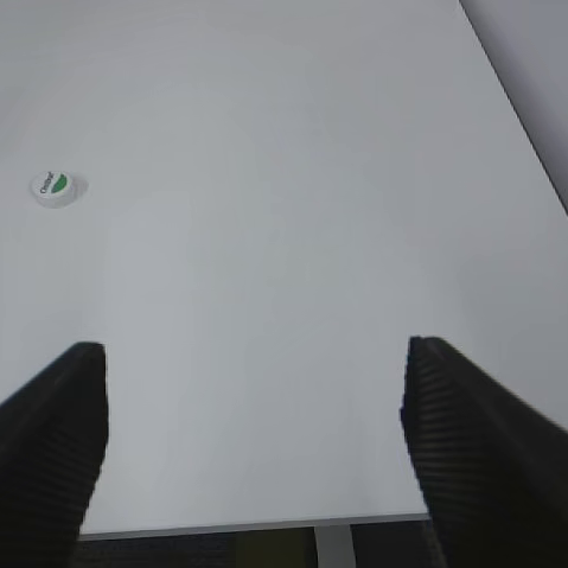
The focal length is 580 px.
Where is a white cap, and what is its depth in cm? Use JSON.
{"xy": [53, 189], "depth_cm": 44.2}
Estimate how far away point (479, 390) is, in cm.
9.5
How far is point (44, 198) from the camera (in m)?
0.438
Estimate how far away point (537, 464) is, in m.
0.075
